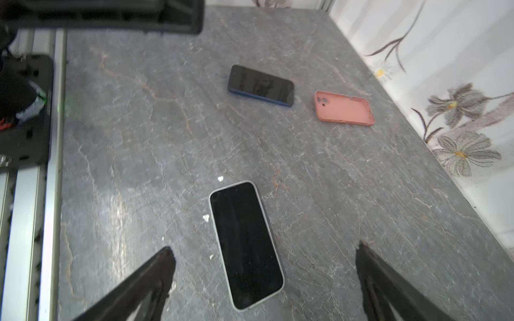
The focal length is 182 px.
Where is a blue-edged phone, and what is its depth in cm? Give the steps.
Position in the image: (261, 86)
Edges: (228, 77), (294, 93)
Span in the image = √((294 - 228)² + (93 - 77)²) = 68 px
Real span ≈ 14.7 cm
Depth = focal length × real span / span in the image = 182 × 14.7 / 68 = 39.3 cm
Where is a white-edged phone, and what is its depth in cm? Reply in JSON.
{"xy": [244, 222], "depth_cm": 26.9}
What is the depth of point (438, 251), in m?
0.331
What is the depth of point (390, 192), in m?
0.363
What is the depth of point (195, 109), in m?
0.345
